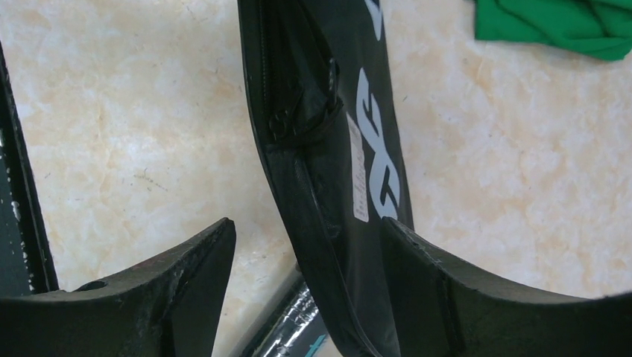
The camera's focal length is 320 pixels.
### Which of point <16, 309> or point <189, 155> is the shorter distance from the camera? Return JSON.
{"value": "point <16, 309>"}

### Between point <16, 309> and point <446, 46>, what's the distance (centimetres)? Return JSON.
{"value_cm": 39.0}

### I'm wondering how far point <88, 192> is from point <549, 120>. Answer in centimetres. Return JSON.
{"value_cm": 49.8}

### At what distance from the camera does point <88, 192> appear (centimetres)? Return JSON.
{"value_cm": 29.3}

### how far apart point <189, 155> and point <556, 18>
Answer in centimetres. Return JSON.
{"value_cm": 40.5}

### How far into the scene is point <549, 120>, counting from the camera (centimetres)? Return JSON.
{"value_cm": 37.6}

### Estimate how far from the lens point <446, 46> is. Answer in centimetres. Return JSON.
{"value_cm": 34.7}

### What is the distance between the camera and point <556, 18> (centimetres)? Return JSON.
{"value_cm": 33.8}

